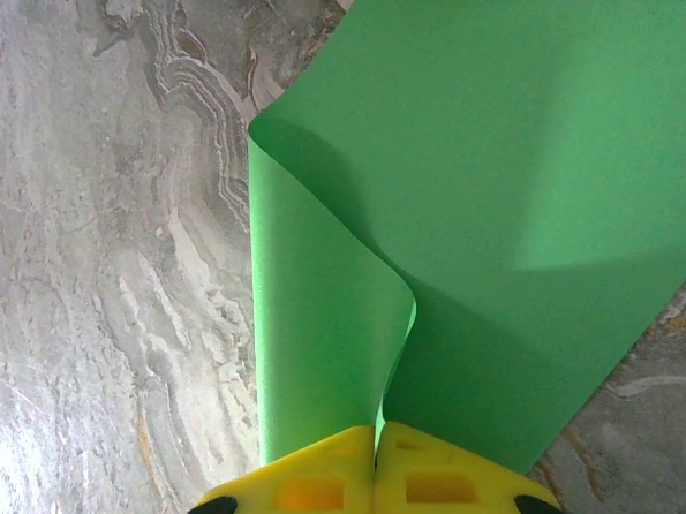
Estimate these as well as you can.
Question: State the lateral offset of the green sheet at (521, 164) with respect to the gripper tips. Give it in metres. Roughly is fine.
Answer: 0.03 m right

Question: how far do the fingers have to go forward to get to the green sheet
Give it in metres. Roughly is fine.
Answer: about 0.02 m

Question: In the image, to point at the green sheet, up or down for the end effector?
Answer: up

